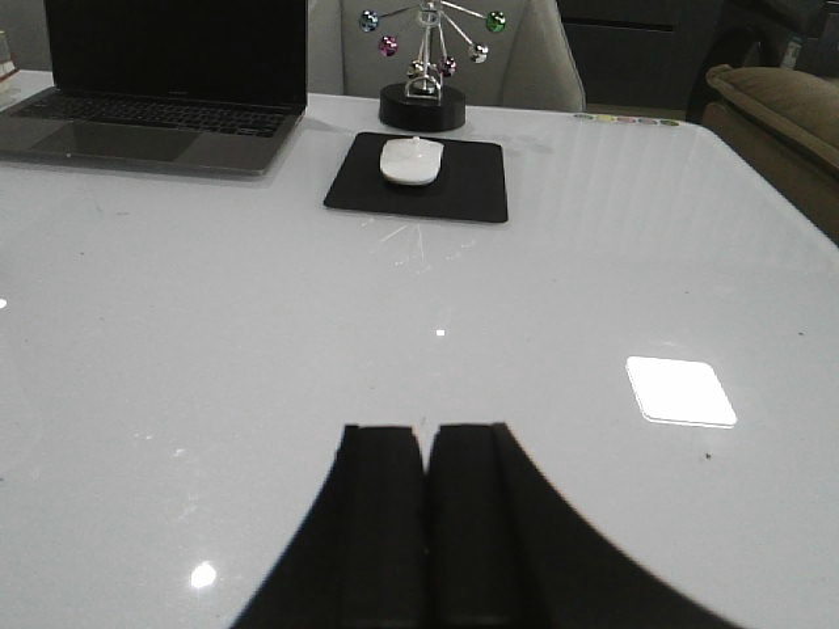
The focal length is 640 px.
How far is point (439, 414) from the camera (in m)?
0.35
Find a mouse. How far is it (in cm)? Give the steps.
Position in the image: (409, 163)
Edges: (380, 161), (441, 161)
Apparent size = 441 - 380 = 61 px
Actual size ≈ 5.7 cm
Distance = focal length · actual size / apparent size = 640 · 5.7 / 61 = 59.8 cm
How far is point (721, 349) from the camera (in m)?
0.42
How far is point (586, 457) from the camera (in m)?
0.33
